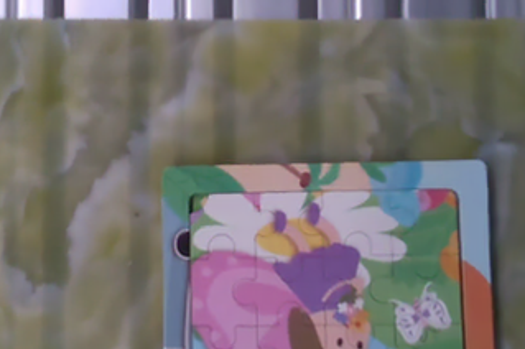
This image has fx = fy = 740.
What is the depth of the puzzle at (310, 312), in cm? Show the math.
Real span ~ 14.5 cm
Endpoints: (167, 315), (489, 309)
Span in the image = sqrt((489 - 167)**2 + (315 - 309)**2) = 322 px
Distance = focal length * real span / span in the image = 740 * 14.5 / 322 = 33.3 cm
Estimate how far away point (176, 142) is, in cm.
34.5
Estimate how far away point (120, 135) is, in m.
0.346
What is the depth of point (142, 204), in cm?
34.4
